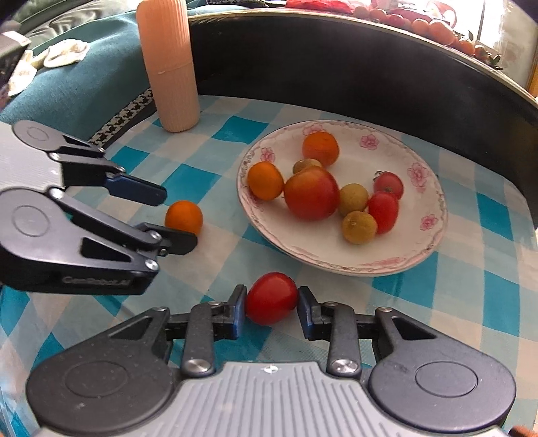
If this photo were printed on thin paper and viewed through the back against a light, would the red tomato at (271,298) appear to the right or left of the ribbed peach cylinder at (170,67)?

left

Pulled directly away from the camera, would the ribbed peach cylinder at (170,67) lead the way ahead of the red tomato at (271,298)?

yes

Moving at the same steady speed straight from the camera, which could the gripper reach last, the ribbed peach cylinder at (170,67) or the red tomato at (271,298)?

the ribbed peach cylinder

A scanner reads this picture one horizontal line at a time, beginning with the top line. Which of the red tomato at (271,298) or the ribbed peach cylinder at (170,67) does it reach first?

the ribbed peach cylinder

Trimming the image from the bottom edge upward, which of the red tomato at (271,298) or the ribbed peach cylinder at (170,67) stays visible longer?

the ribbed peach cylinder

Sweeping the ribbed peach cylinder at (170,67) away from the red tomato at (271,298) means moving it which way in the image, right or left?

left

